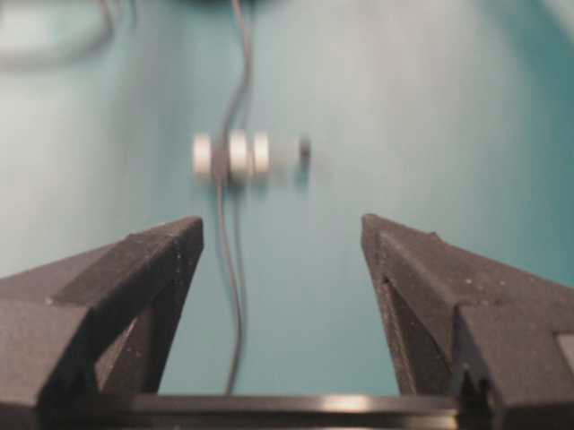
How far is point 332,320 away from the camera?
416 millimetres

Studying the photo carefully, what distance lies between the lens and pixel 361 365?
0.392m

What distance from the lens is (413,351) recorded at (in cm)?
12.0

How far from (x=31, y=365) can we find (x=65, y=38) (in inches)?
24.63

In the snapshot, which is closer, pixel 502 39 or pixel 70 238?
pixel 70 238

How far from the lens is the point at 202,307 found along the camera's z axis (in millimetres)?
423

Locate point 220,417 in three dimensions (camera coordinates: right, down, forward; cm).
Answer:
(-0.8, 2.4, 7.2)

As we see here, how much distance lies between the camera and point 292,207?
19.11 inches

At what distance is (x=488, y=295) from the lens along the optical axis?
8.6 cm

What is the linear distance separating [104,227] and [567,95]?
0.447 m

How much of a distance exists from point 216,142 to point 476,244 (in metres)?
0.236

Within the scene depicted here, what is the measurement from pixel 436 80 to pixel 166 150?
10.78 inches

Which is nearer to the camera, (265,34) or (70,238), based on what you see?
(70,238)

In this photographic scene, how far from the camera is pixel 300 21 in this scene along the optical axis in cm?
63.8

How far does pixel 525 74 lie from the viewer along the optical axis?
0.582 meters

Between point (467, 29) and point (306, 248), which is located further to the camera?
point (467, 29)

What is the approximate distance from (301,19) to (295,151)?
0.654 ft

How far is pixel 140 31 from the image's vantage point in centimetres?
62.7

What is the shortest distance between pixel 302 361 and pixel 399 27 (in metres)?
0.403

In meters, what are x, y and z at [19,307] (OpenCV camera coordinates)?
(-0.035, 0.011, 0.078)

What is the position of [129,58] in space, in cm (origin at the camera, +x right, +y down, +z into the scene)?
(-15.8, -17.0, 59.9)
